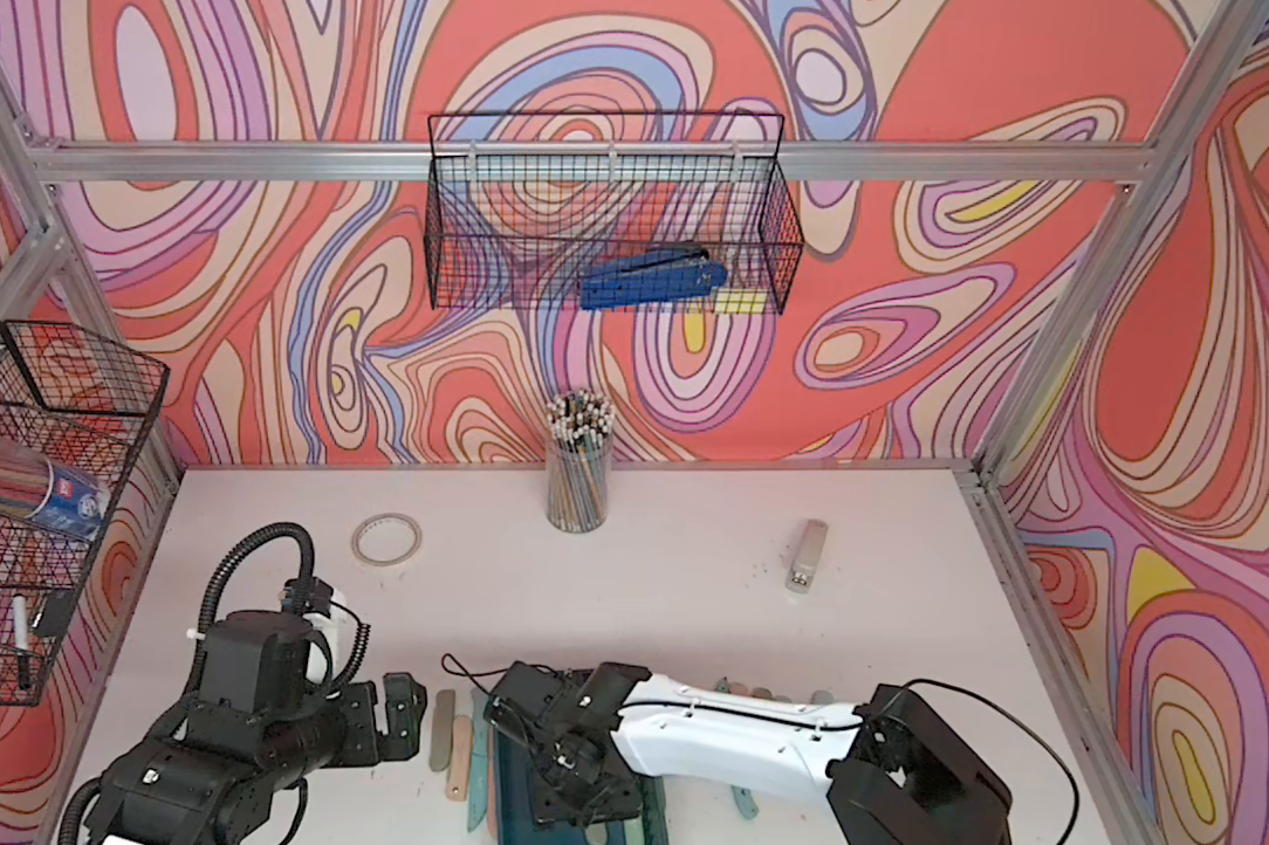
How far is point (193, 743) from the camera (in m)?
0.544
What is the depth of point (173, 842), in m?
0.471
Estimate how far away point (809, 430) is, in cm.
122.9
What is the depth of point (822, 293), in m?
1.058
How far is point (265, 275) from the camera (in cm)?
104.0
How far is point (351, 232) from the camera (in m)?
0.998
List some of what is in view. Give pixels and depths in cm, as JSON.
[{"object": "masking tape roll", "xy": [378, 515], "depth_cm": 117.4}, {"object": "pencil holder cup", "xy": [578, 425], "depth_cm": 102.5}, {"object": "blue tool in basket", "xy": [659, 275], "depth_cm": 83.3}]
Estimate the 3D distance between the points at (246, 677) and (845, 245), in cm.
85.6
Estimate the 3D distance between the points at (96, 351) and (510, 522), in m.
0.535
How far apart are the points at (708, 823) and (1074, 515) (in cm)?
63.0
